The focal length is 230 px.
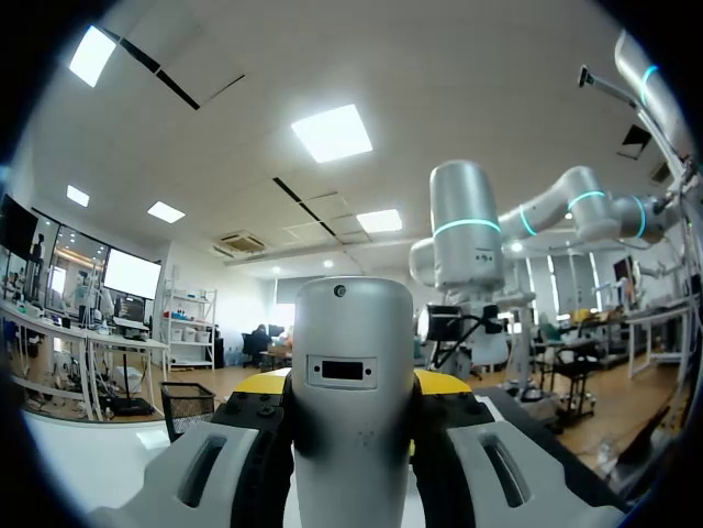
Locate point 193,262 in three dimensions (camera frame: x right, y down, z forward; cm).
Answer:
(-359.3, -21.9, 421.9)

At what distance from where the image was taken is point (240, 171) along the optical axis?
2.209 m

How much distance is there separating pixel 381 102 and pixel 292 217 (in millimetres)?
2220

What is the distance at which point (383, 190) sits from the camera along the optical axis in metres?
2.755

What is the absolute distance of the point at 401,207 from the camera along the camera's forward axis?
312.0 cm

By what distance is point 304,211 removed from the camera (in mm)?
3208

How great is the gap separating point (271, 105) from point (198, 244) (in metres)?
3.799

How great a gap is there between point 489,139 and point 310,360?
8.234 ft

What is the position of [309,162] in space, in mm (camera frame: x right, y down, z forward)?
(-501, -1155, 2217)

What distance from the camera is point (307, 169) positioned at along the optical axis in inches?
92.09

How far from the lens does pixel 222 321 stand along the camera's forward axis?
4.652 metres

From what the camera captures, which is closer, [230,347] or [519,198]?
[519,198]

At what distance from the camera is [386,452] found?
7.0 centimetres

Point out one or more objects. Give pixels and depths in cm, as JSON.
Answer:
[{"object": "probe", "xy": [354, 408], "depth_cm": 7.3}]

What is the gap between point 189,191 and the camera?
2.393 m

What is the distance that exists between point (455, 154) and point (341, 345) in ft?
8.351

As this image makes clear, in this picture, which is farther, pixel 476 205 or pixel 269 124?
pixel 269 124

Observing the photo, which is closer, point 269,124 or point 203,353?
point 269,124
